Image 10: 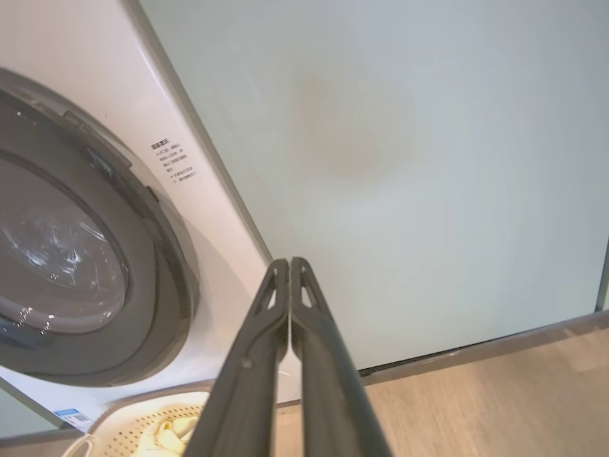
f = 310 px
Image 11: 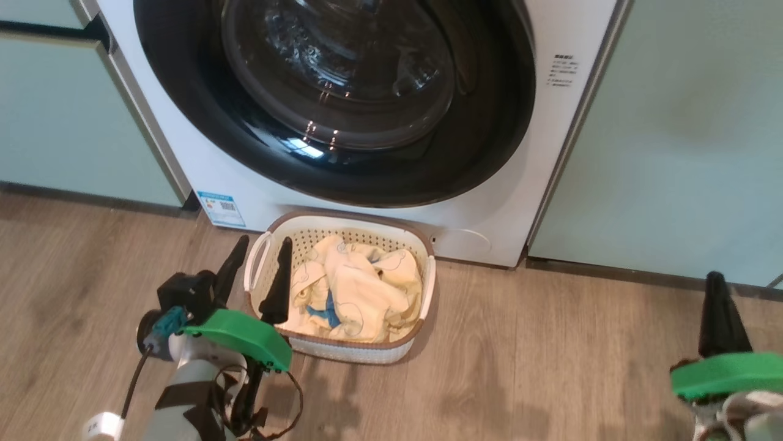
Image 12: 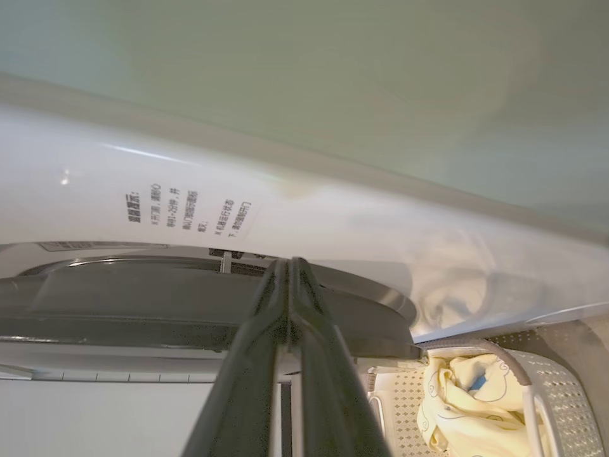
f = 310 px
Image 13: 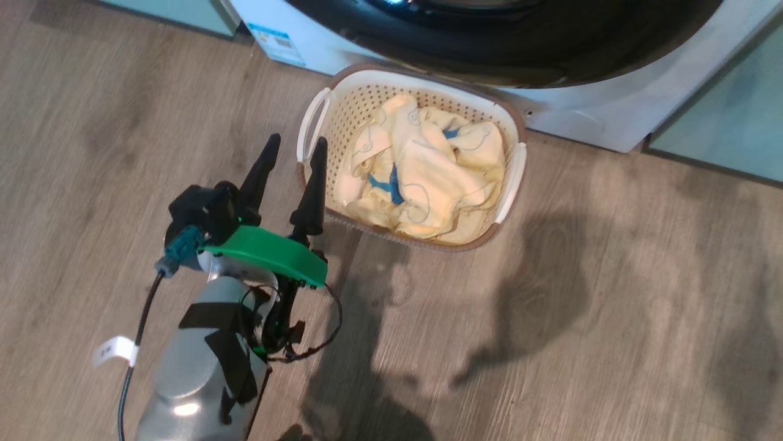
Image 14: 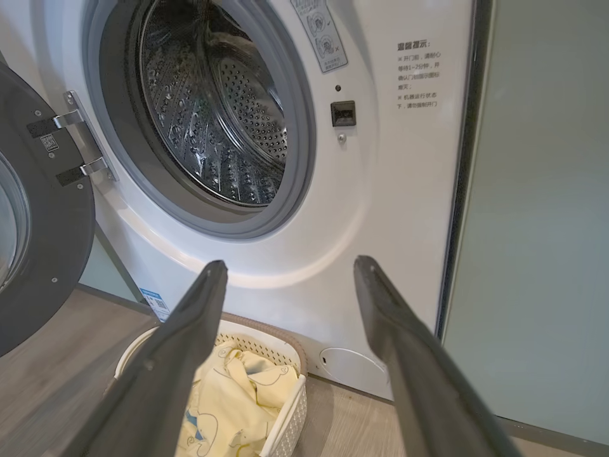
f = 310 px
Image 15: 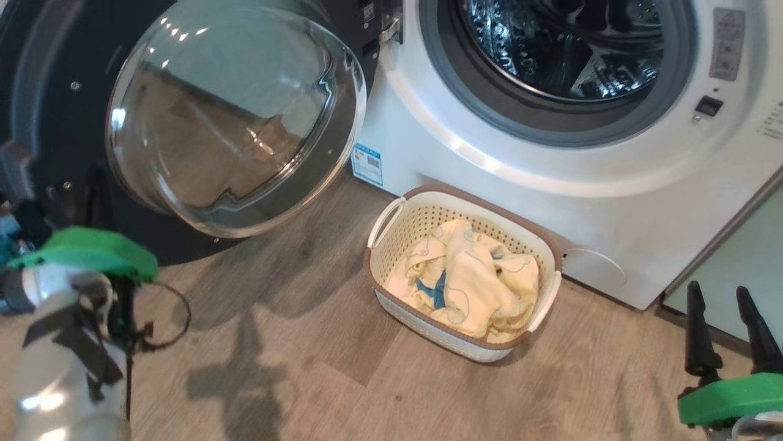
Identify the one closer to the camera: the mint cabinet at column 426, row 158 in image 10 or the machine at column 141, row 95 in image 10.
the machine
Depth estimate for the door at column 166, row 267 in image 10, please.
approx. 0.335 m
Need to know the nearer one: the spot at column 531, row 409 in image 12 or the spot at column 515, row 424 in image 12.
the spot at column 531, row 409 in image 12
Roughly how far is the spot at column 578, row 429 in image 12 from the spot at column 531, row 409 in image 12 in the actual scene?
approx. 0.098 m
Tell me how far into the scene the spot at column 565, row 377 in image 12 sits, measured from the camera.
approx. 0.364 m
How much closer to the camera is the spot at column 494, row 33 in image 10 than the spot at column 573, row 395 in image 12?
0.096 m
